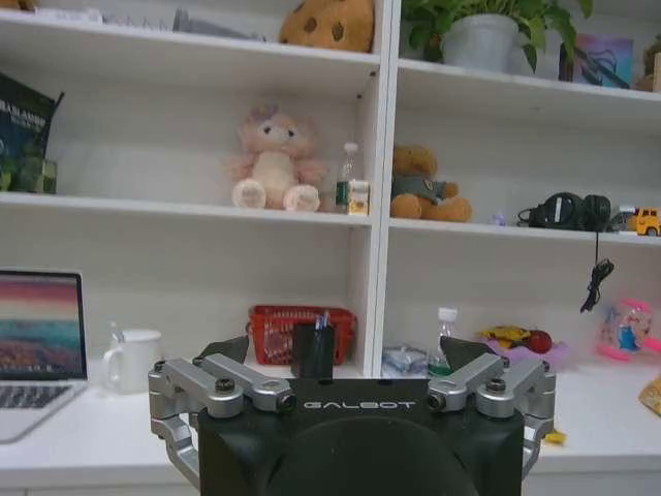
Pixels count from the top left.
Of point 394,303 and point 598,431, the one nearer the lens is point 598,431.
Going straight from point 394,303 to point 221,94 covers 72.1 centimetres.
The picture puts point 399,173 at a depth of 103.9 centimetres.
